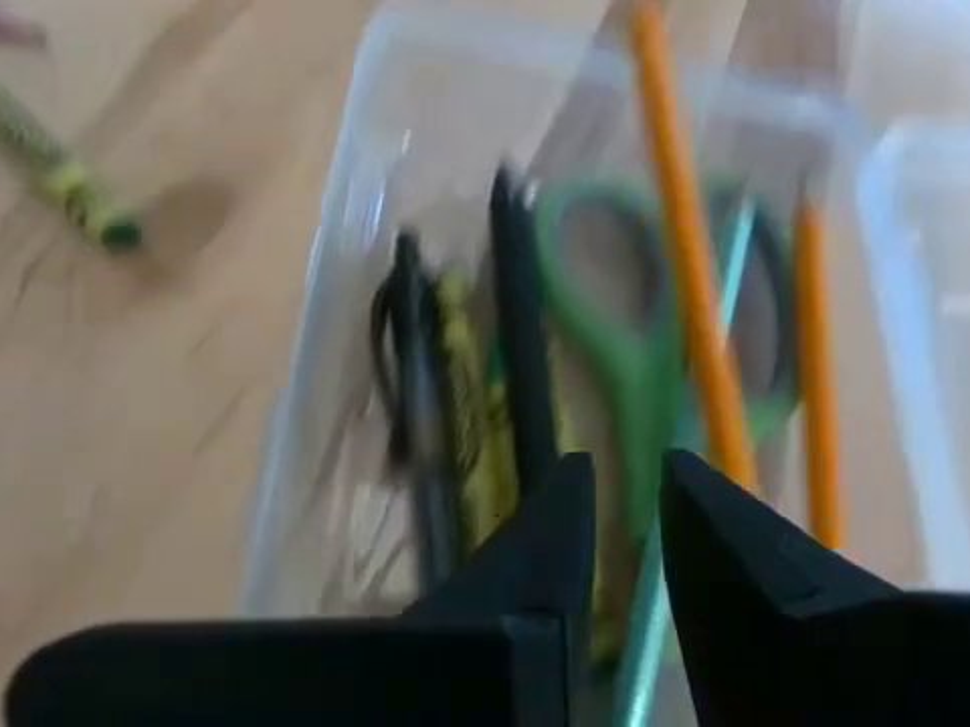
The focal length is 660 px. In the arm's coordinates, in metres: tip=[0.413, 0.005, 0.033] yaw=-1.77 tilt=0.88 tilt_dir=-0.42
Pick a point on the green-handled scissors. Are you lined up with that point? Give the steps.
Green-handled scissors: at (635, 360)
Where the gripper would land, going straight down: (560, 538)
Offset right in the picture ≈ 0.014 m
Offset up in the picture ≈ 0.040 m
Picture right, in the arm's axes = (cos(yaw), sin(yaw)) = (cos(-1.77), sin(-1.77)) = (-0.198, -0.980)
Picture up, in the arm's axes = (-sin(yaw), cos(yaw)) = (0.980, -0.198)
Move = offset right · picture right + offset up · picture up = 0.014 · (-0.198, -0.980) + 0.040 · (0.980, -0.198) = (0.036, -0.022) m
Target = tip + move = (0.413, 0.005) + (0.036, -0.022) = (0.449, -0.017) m
Length of the move = √(0.036² + (-0.022)²) = 0.042 m
Lined up (within 0.02 m)? 0.042 ≥ 0.02, so no
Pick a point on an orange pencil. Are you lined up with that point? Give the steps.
Orange pencil: at (716, 374)
Where the gripper would land, going straight down: (560, 538)
Offset right in the picture ≈ 0.032 m
Offset up in the picture ≈ 0.036 m
Picture right, in the arm's axes = (cos(yaw), sin(yaw)) = (cos(-1.77), sin(-1.77)) = (-0.198, -0.980)
Picture up, in the arm's axes = (-sin(yaw), cos(yaw)) = (0.980, -0.198)
Move = offset right · picture right + offset up · picture up = 0.032 · (-0.198, -0.980) + 0.036 · (0.980, -0.198) = (0.029, -0.038) m
Target = tip + move = (0.413, 0.005) + (0.029, -0.038) = (0.442, -0.033) m
Length of the move = √(0.029² + (-0.038)²) = 0.048 m
Lined up (within 0.02 m)? 0.048 ≥ 0.02, so no
